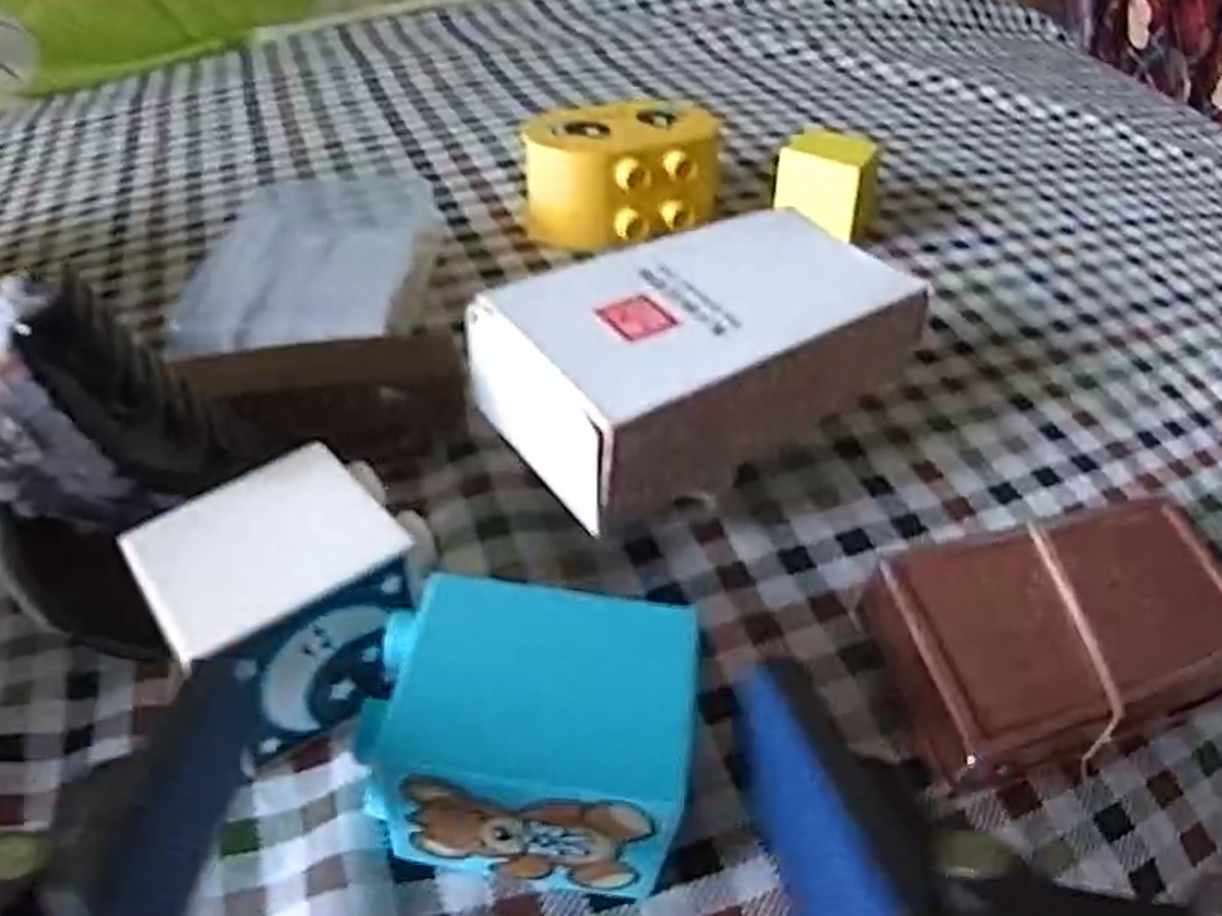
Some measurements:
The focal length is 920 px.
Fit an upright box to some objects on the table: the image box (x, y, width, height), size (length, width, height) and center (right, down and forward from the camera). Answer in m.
1. blue toy block: [358, 574, 341, 324], [0.040, 0.031, 0.032], [-0.010, 0.041, 0.123] m

